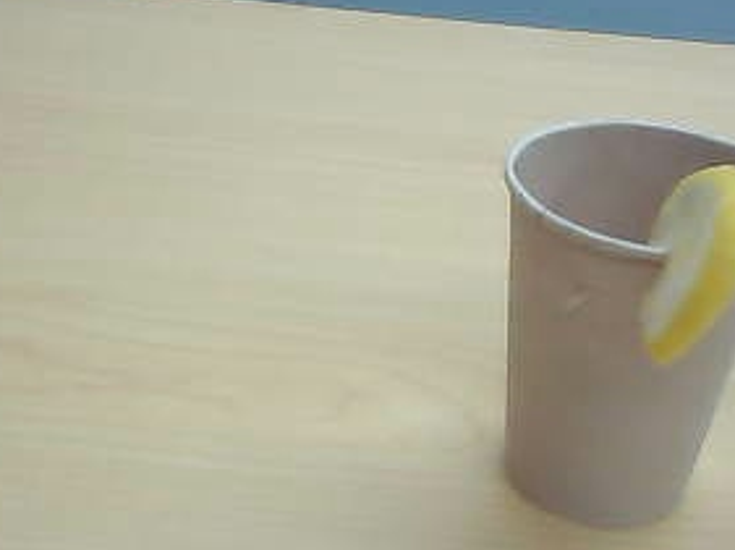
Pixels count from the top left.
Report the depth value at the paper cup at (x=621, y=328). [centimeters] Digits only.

27.6

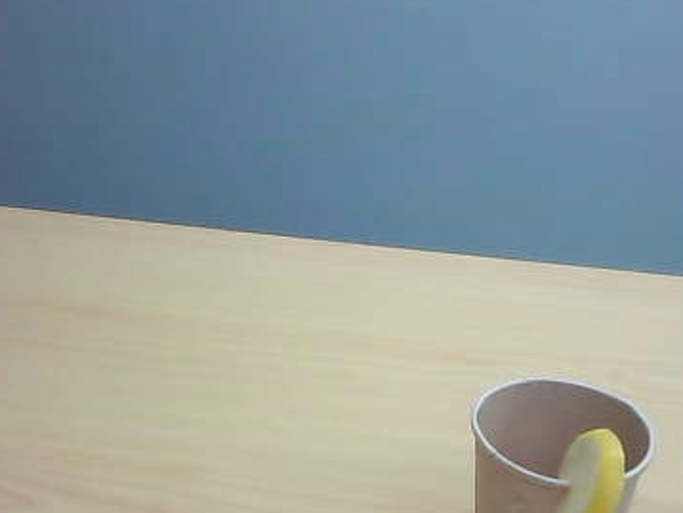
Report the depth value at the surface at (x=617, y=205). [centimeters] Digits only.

70.9

